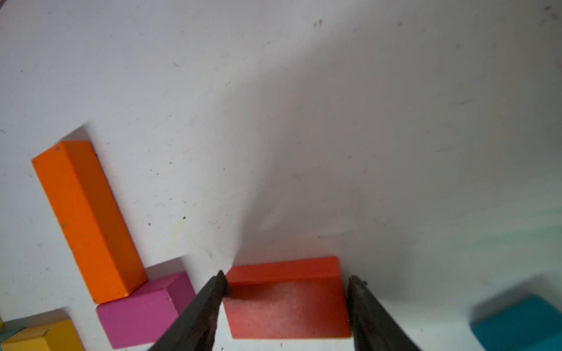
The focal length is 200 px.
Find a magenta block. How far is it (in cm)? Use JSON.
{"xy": [142, 310], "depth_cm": 11.2}
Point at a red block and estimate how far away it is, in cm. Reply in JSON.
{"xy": [289, 306], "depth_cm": 9.1}
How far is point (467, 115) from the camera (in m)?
0.077
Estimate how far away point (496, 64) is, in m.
0.073
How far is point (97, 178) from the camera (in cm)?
11.4
